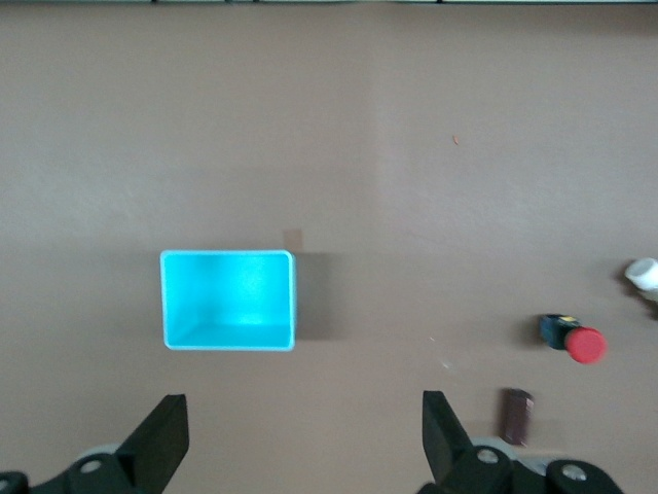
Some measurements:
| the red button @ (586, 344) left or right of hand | right |
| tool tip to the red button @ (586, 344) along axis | 24.6 cm |
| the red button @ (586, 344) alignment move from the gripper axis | right by 27.6 cm, down by 5.7 cm |
